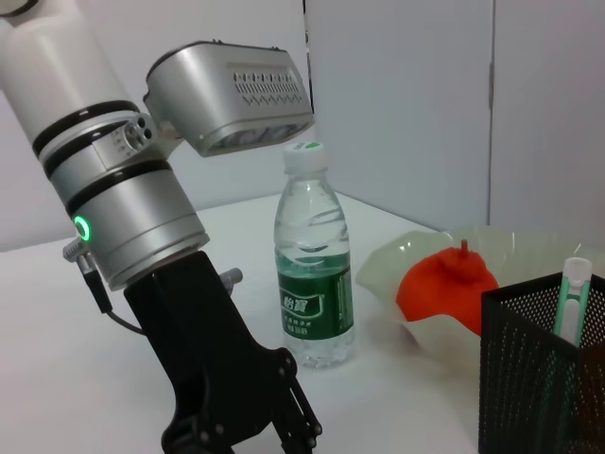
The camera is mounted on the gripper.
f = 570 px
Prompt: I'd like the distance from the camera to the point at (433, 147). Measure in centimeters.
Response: 72.6 centimeters

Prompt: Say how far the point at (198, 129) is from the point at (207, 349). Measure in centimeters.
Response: 10.3 centimeters

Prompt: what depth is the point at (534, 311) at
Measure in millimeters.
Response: 346 millimeters

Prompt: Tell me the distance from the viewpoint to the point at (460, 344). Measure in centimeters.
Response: 41.9 centimeters

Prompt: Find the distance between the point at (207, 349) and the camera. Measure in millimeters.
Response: 273 millimeters

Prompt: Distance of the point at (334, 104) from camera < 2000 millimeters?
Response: yes

